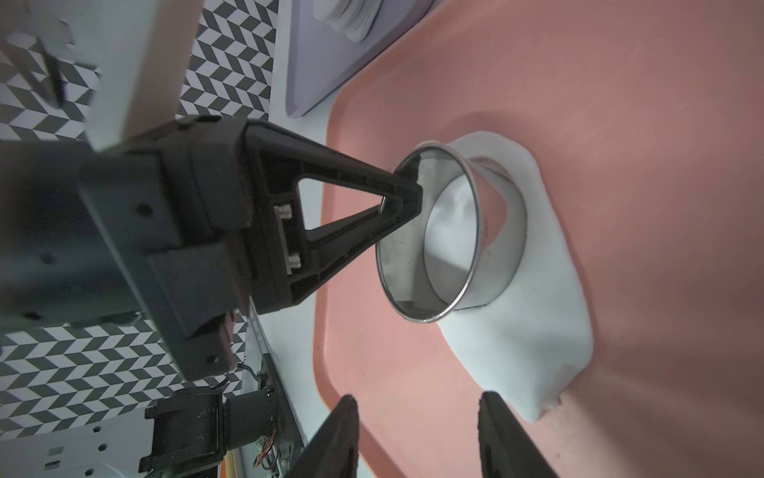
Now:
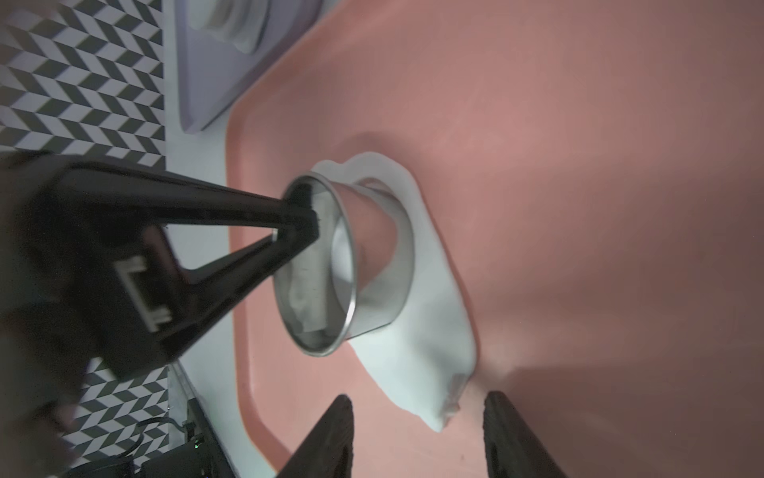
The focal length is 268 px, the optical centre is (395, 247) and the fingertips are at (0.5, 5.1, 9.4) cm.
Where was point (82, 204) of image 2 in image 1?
[261, 152]
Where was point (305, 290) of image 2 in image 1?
[399, 262]
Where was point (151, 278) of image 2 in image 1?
[288, 228]
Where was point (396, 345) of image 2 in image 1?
[491, 328]
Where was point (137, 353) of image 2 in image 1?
[273, 291]
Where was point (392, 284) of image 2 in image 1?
[495, 265]
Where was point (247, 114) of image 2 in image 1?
[352, 96]
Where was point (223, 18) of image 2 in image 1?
[342, 10]
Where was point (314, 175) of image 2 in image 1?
[439, 146]
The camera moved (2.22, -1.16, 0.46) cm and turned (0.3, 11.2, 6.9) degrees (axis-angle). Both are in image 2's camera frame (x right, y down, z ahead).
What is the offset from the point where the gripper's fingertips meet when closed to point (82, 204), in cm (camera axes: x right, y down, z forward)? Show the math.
In image 1: (261, 152)
Lens distortion: small
Without the rotation = (261, 152) rotated by (-0.3, -11.2, -6.9) degrees = (175, 163)
Parallax in x = 175 - 82 = 93 px
Pixels from centre = 175 - 395 = -220 px
Depth = (focal length * move right - pixels from centre * move ahead) / parallax = (268 * 2.22 - (-220) * 0.46) / 93 = (594.96 - (-101.2)) / 93 = 696.16 / 93 = 7.5 cm
Right of the camera = (x - centre x) * depth / focal length = (82 - 395) * 7.5 / 268 = -8.8 cm
Down from the camera = (y - centre y) * depth / focal length = (204 - 247) * 7.5 / 268 = -1.2 cm
From the fingertips = (right, down, depth) - fingertips = (-8.8, -1.2, 7.5) - (0.5, 5.1, 9.4) = (-9.3, -6.3, -1.9) cm
Would closing now pinch that exact spot? no
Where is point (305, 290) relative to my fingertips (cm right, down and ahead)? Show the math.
In image 1: (399, 262)
Lens distortion: small
Without the rotation = (399, 262) rotated by (-0.3, -11.2, -6.9) degrees = (348, 266)
Parallax in x = 348 - 305 = 43 px
Pixels from centre = 348 - 395 = -47 px
Depth = (focal length * move right - pixels from centre * move ahead) / parallax = (268 * 2.22 - (-47) * 0.46) / 43 = (594.96 - (-21.62)) / 43 = 616.58 / 43 = 14.3 cm
Right of the camera ~ -4.8 cm
Down from the camera ~ 2.1 cm
From the fingertips = (right, down, depth) - fingertips = (-4.8, 2.1, 14.3) - (0.5, 5.1, 9.4) = (-5.3, -3.0, 4.9) cm
Would closing now pinch that exact spot? no
